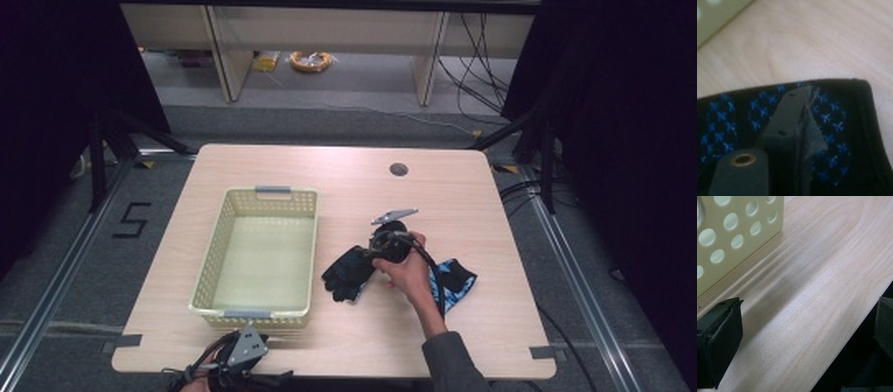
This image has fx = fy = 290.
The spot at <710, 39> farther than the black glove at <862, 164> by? Around 5.8 centimeters
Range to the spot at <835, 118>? Around 12.5 centimeters
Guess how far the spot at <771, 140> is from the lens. Around 7.5 centimeters
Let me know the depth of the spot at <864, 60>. Around 15.5 centimeters
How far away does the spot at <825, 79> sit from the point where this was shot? Around 15.3 centimeters
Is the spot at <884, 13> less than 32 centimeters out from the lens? Yes
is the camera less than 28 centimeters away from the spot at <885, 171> Yes
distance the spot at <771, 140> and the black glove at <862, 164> Around 6.7 centimeters
